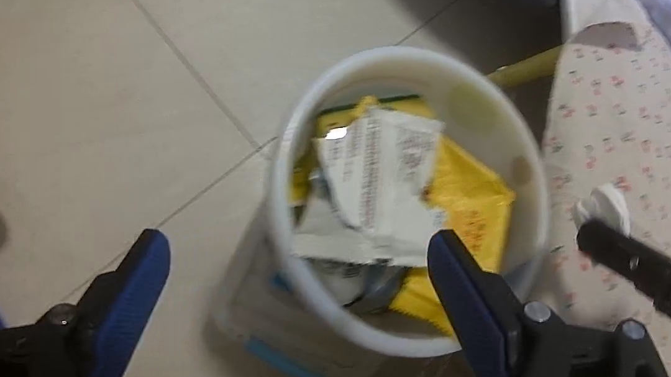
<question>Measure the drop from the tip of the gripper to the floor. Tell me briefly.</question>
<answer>I'd estimate 36.2 centimetres.</answer>
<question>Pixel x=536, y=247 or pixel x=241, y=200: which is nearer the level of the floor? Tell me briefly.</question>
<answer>Pixel x=241, y=200 is lower.</answer>
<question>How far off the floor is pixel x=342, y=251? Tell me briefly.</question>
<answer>Its height is 30.4 centimetres.</answer>
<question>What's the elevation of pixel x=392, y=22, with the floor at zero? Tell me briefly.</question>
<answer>Its height is 0.0 centimetres.</answer>
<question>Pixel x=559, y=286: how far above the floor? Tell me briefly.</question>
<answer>It's 31.3 centimetres up.</answer>
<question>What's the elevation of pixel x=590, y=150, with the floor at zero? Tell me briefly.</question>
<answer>It's 31.4 centimetres up.</answer>
